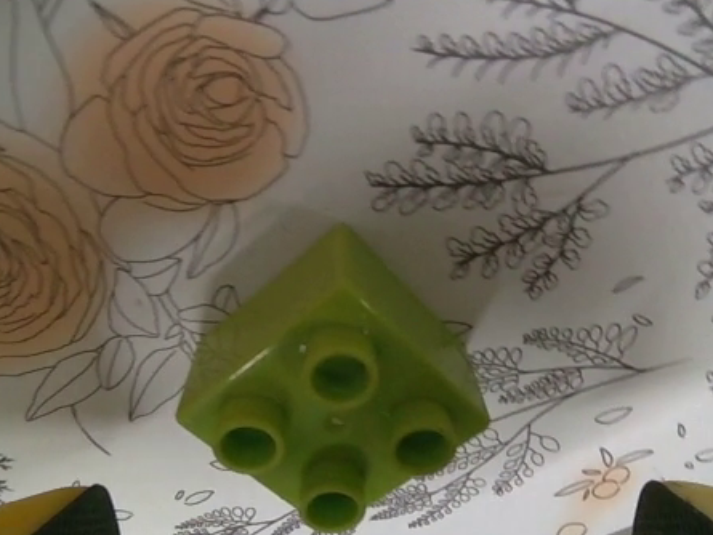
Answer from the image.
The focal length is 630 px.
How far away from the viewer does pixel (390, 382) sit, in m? around 0.082m
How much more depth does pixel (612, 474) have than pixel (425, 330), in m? around 0.029m
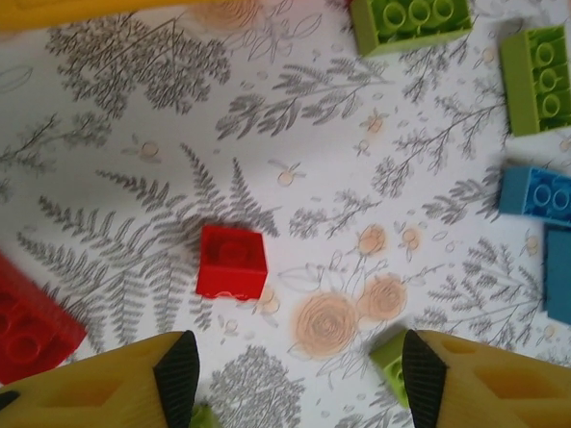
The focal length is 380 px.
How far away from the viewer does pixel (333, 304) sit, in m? around 0.225m
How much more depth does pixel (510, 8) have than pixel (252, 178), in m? around 0.036m
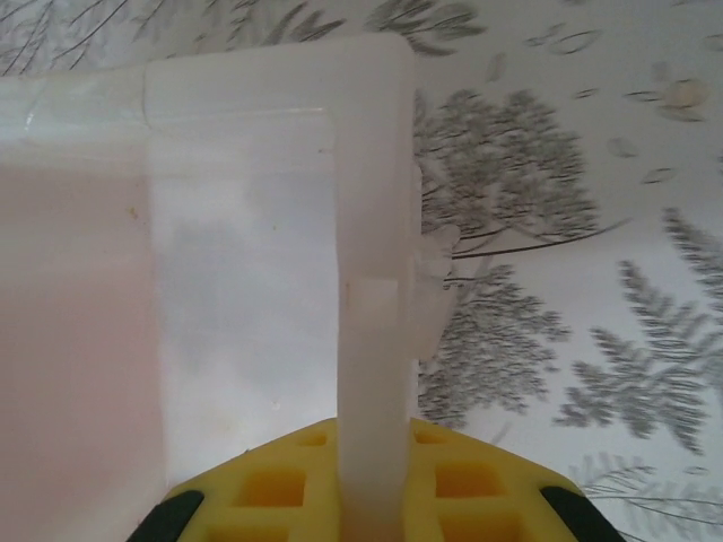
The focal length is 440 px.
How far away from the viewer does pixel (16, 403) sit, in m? around 0.127m
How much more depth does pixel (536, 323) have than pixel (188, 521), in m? around 0.079m
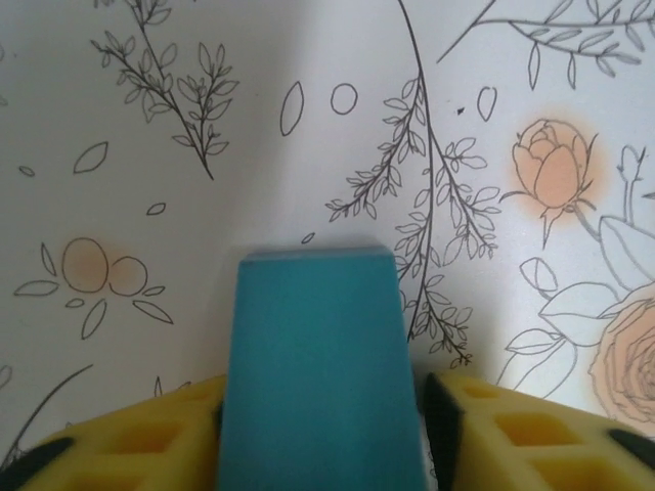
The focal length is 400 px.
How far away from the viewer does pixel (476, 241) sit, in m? around 0.089m
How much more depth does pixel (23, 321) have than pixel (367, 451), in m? around 0.026m
